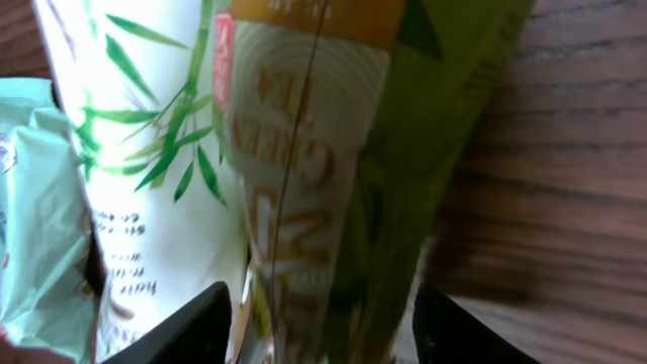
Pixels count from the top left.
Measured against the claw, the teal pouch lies left.
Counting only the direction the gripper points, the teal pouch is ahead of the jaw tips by three centimetres.
